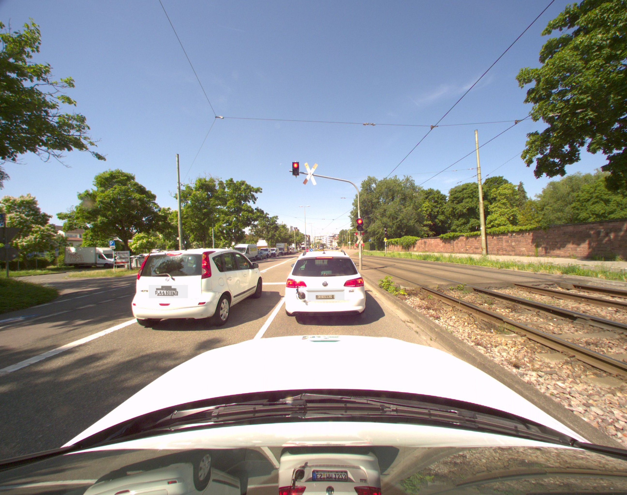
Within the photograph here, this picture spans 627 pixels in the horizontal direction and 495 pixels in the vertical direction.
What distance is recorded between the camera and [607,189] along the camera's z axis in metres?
11.7

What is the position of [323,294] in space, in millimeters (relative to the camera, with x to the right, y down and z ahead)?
(119, 967, 4695)

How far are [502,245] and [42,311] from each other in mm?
25974

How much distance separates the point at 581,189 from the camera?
170ft

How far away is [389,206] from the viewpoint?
50.2 metres

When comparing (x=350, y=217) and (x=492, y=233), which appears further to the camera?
(x=350, y=217)

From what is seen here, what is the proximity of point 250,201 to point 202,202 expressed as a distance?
1136cm

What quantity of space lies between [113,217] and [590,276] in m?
32.3

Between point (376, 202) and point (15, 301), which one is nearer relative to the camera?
point (15, 301)

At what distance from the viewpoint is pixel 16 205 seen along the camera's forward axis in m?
28.6

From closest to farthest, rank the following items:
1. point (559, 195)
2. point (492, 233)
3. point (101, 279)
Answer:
point (101, 279), point (492, 233), point (559, 195)

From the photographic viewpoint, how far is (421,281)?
8.62 meters

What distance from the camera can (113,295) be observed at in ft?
30.6

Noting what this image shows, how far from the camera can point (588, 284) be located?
742 cm

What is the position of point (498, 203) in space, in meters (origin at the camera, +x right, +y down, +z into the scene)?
(53.69, -12.48, 69.71)

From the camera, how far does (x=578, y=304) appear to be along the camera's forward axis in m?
5.54

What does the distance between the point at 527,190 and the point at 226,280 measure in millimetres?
97131

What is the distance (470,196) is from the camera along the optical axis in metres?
74.8

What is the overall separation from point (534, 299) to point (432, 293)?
2.38 m

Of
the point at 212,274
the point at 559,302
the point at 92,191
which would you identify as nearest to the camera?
the point at 212,274

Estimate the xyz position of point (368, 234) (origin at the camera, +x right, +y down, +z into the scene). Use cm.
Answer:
(1270, -292, 5942)

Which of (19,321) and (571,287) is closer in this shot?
(19,321)

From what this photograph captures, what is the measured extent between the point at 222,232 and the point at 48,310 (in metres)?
29.4
